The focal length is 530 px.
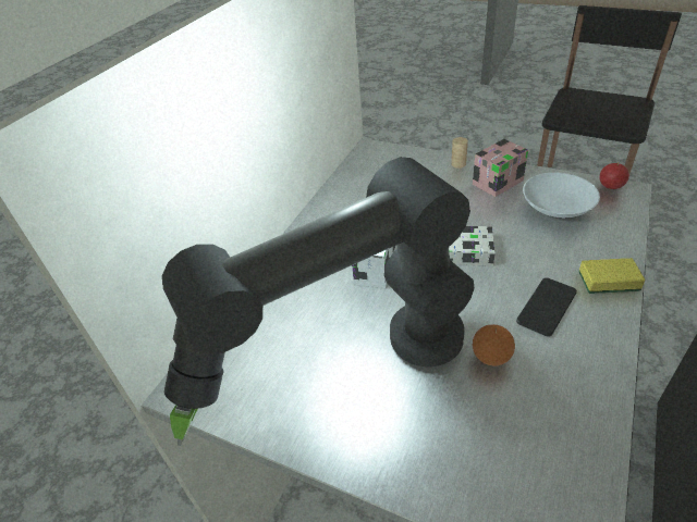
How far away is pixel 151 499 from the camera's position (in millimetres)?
1729

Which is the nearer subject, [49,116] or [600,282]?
[49,116]

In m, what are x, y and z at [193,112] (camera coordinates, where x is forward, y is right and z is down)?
(0.917, -0.271, -0.260)

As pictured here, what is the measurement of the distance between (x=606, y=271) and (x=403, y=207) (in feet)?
1.877

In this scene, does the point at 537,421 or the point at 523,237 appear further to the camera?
the point at 523,237

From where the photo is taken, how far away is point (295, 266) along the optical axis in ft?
2.393

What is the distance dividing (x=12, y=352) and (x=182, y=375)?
1946 mm

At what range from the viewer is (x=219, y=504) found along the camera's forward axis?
1.334 meters

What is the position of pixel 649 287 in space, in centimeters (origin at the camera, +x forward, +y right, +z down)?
(223.9, 128.3, 11.4)

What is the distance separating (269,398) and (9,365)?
1792 mm

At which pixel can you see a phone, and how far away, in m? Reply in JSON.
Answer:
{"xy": [547, 307], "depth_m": 1.054}

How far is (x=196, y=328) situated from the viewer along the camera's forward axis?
2.265 ft

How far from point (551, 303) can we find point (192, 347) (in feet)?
2.329

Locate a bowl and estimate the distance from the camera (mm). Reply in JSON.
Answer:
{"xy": [561, 195], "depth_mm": 1328}

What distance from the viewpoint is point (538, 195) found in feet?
4.366

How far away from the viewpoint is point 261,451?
2.892ft

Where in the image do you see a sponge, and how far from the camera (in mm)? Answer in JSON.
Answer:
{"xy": [611, 275], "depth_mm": 1071}

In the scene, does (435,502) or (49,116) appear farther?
(435,502)

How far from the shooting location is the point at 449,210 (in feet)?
2.459

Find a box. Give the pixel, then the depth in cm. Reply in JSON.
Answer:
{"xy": [499, 166], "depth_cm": 128.9}

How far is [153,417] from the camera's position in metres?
1.009
